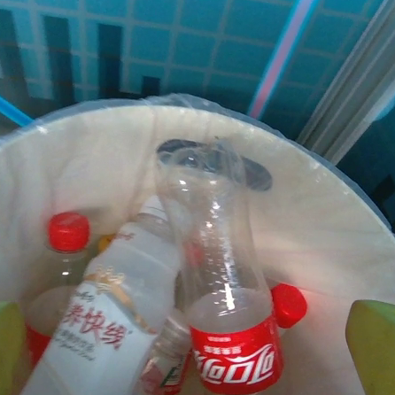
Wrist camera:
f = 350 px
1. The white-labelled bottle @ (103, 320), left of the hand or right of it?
left
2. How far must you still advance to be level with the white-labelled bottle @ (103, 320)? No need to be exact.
81 mm
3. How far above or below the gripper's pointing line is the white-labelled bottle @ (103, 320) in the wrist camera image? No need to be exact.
87 mm down
